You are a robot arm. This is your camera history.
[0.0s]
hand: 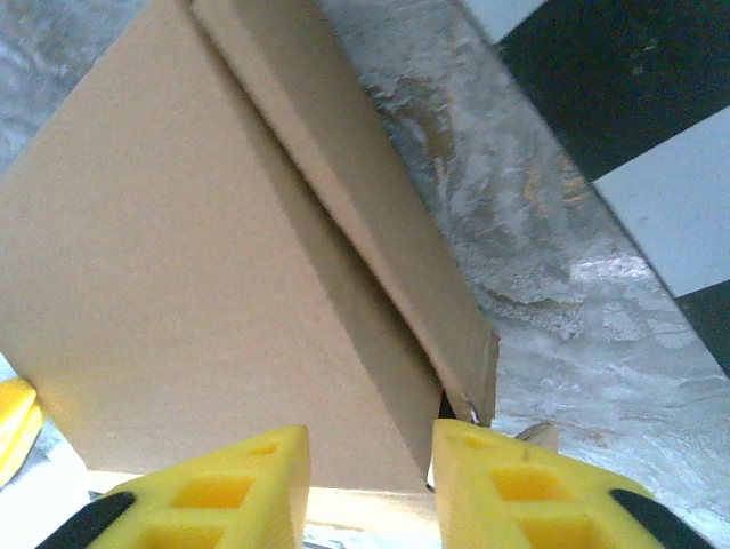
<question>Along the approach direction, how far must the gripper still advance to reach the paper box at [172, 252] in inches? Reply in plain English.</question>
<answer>Still 2.8 in.</answer>
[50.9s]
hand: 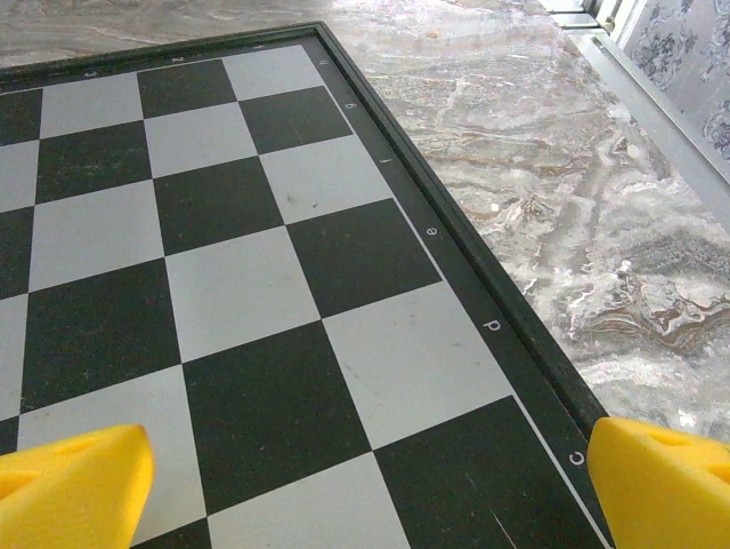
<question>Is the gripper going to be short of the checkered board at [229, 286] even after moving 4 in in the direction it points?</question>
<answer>no</answer>
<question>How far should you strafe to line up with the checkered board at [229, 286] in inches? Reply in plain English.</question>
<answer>1.7 in left, roughly.</answer>
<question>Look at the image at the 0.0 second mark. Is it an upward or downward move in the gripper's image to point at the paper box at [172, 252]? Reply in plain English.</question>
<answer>Up in the wrist-cam view.</answer>
